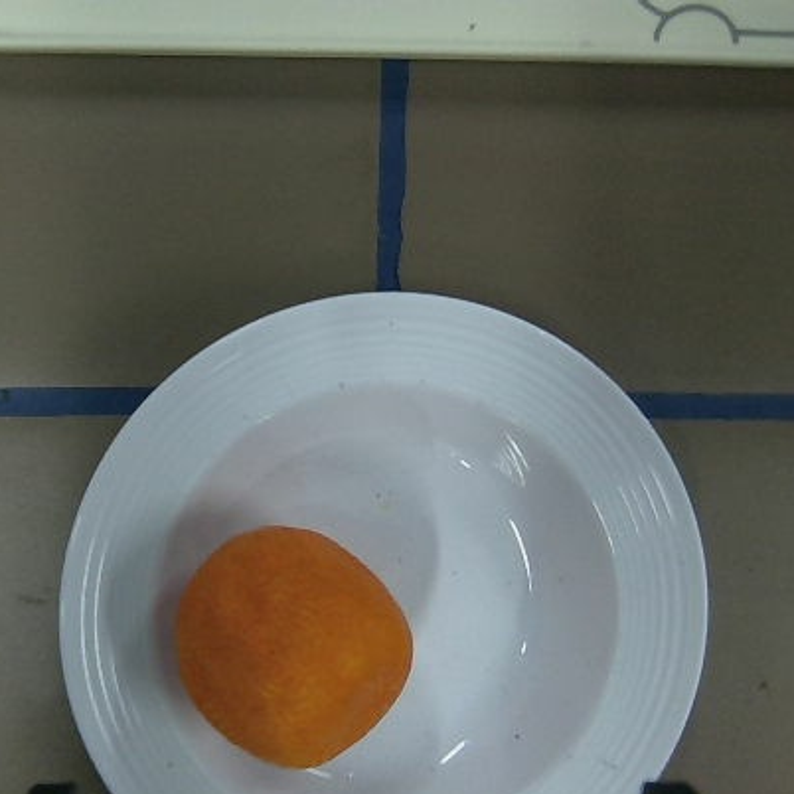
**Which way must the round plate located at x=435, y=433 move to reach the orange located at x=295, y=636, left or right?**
left

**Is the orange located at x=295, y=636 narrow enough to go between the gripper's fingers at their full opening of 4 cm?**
no

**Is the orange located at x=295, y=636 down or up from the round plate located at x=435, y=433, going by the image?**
down

